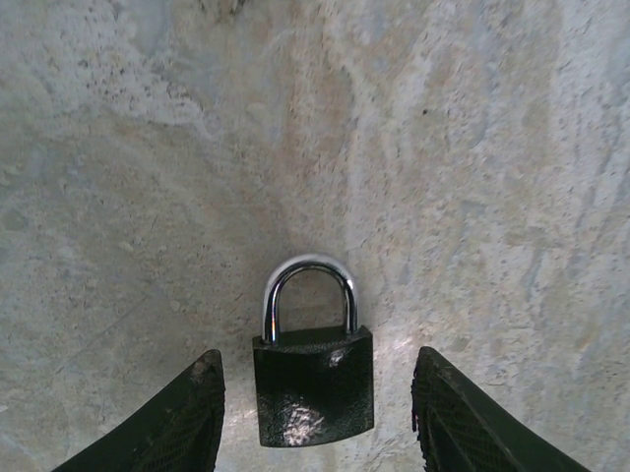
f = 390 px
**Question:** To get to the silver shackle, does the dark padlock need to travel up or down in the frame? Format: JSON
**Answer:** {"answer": "up"}

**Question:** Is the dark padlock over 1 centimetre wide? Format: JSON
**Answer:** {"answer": true}

